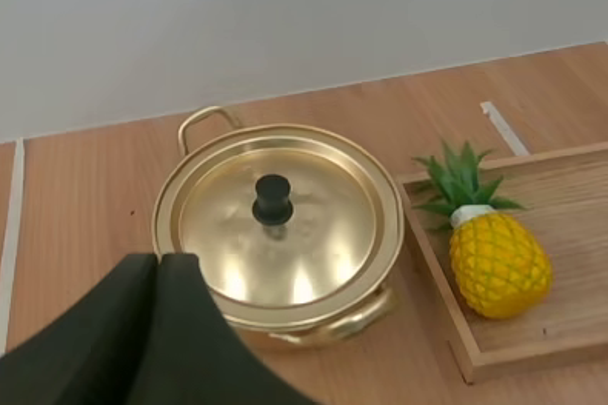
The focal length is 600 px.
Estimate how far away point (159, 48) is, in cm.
54.4
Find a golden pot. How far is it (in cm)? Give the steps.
Position in the image: (287, 211)
Endpoints: (156, 207), (396, 258)
Apparent size = √((396 - 156)² + (258 - 207)²) = 245 px
Actual size ≈ 16.4 cm
Depth = focal length × actual size / apparent size = 600 × 16.4 / 245 = 40.2 cm
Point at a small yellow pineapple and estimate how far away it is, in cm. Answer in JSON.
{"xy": [502, 270], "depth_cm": 37.1}
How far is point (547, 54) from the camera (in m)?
0.612
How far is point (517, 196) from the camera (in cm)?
47.7
